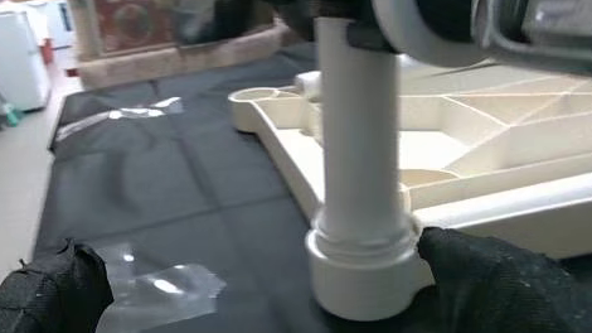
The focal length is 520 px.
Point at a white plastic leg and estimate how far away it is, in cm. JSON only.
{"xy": [369, 271], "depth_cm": 25.5}
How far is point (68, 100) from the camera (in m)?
0.85
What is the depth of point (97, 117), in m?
0.71
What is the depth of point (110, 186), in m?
0.49
